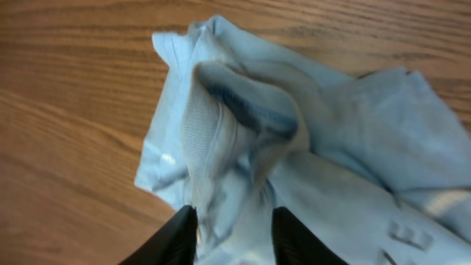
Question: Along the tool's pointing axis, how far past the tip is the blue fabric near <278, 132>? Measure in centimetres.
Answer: Around 8.0 centimetres

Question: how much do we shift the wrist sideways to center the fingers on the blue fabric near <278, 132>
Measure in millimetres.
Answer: 31 millimetres right

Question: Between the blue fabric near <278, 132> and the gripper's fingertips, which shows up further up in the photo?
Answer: The blue fabric near <278, 132>

